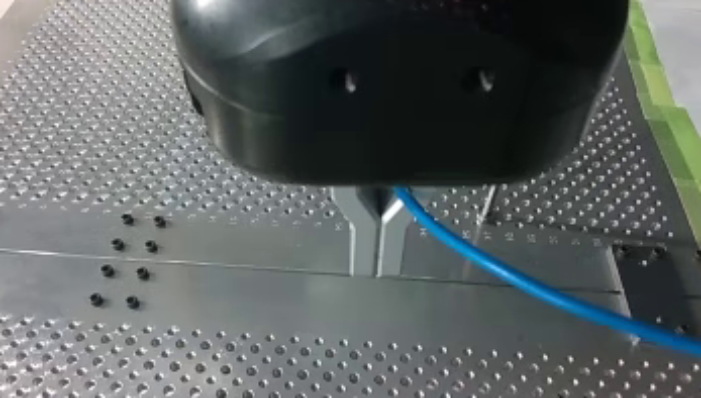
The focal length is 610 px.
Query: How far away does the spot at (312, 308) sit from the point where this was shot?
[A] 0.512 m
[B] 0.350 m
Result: A
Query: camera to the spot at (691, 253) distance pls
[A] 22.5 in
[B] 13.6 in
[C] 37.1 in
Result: A
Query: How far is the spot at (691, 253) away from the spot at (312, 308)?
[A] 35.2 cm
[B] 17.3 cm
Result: A
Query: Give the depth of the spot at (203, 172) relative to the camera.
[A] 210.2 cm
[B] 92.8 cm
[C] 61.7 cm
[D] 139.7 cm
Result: C
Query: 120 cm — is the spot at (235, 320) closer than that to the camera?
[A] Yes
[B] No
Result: A
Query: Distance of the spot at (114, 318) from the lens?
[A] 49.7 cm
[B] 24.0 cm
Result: A
